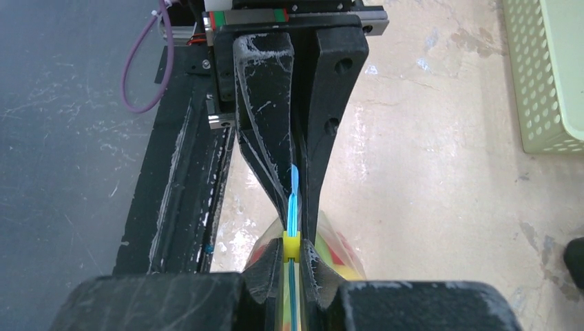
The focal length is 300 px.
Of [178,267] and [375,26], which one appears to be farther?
[178,267]

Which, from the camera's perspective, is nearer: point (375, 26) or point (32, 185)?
point (375, 26)

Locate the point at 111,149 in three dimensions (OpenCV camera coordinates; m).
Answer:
(-0.270, -0.029, 0.430)

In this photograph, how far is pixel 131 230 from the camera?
0.40 m

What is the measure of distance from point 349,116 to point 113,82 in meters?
0.37

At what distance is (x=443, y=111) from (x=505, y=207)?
0.14 meters

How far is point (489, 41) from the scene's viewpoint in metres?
0.41

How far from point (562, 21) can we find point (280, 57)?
1.600 ft

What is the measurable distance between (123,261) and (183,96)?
0.24 meters

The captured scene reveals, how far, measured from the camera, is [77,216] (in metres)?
0.41

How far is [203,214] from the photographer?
1.291ft

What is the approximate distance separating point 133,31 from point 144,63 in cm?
7.0

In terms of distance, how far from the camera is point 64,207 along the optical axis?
41.5cm

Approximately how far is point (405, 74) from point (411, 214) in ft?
0.63

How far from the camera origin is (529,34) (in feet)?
1.15

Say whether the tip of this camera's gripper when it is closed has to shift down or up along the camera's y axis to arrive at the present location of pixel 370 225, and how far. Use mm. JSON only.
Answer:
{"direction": "down", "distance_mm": 32}

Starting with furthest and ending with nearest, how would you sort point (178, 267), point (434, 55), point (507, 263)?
point (434, 55) → point (178, 267) → point (507, 263)

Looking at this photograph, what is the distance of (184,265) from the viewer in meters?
0.38

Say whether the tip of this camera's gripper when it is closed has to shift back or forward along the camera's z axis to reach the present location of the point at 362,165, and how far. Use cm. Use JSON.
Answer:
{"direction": "forward", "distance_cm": 24.0}

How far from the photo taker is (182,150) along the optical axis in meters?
0.42

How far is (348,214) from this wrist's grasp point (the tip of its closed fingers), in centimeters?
23.7

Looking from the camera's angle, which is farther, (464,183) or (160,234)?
(160,234)

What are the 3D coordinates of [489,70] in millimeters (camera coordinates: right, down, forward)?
(257, -132, 397)

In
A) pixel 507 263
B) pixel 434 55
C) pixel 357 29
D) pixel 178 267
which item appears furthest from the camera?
pixel 434 55

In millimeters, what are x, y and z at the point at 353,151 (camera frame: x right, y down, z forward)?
(74, -23, 392)

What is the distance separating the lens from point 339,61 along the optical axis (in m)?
0.12

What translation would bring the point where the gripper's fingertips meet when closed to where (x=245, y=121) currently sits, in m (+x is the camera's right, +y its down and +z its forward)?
(-0.027, -0.062, 0.021)
